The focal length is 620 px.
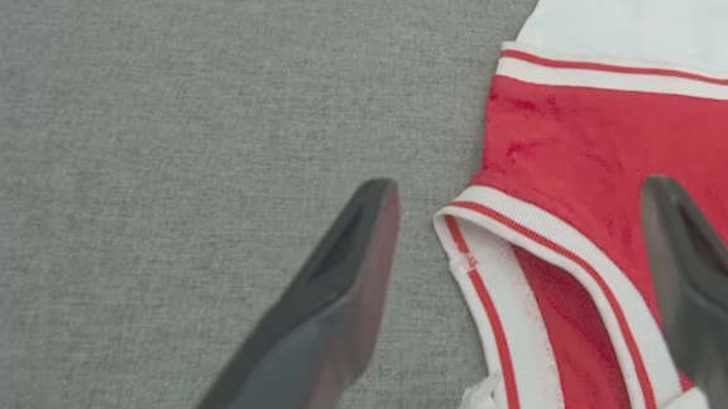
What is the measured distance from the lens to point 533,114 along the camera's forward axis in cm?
23.2

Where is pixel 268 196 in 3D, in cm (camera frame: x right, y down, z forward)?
(-3.2, -0.3, 22.4)

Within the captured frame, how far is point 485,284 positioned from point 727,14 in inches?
7.55

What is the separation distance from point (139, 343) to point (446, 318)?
0.301 ft

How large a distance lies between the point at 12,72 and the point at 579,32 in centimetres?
22.4

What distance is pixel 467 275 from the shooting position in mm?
206

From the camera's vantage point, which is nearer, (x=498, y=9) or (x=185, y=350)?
(x=185, y=350)

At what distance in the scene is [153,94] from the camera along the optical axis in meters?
0.247

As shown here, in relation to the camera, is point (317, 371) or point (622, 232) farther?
point (622, 232)

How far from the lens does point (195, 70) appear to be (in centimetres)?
25.2

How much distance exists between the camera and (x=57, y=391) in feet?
0.640

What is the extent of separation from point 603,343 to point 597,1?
162 millimetres

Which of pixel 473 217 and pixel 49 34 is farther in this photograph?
pixel 49 34

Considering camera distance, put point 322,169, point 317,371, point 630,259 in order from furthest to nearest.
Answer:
1. point 322,169
2. point 630,259
3. point 317,371

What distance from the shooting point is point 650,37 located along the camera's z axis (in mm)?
256

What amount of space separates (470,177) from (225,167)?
3.42 inches

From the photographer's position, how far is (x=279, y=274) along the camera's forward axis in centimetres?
21.0

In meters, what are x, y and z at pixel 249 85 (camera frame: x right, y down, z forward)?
(-0.043, -0.047, 0.248)

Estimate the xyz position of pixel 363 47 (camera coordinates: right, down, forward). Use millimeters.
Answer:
(0, -66, 257)

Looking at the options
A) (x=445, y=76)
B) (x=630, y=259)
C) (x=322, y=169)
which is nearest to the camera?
(x=630, y=259)

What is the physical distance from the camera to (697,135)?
0.742 feet

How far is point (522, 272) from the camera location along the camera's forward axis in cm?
20.5

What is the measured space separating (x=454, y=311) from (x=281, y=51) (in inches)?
5.01
